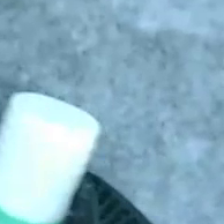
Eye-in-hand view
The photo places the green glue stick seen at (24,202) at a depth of 11 centimetres.
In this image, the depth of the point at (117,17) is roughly 11 centimetres.
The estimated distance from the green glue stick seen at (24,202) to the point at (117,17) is 4 centimetres.
